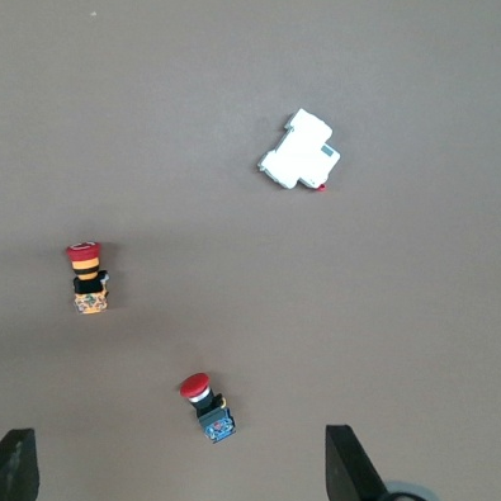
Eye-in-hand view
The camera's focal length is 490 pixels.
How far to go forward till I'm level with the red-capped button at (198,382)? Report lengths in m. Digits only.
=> 0.41
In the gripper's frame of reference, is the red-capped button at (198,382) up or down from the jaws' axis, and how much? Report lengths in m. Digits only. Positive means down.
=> 0.14
